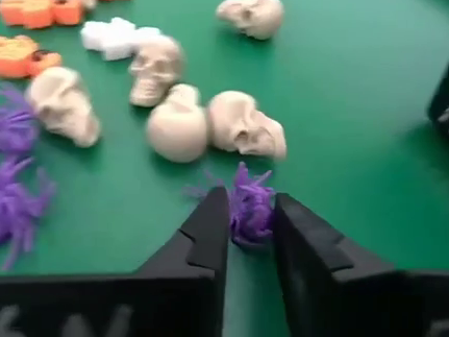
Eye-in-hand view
(1) Turn the image upside down: which of the single purple spider or the beige skull would now appear higher? Answer in JSON.
Solution: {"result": "the single purple spider"}
(2) Scanning the photo from top to bottom, which of the beige skull or the single purple spider would you reach first? Answer in JSON.
Solution: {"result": "the beige skull"}
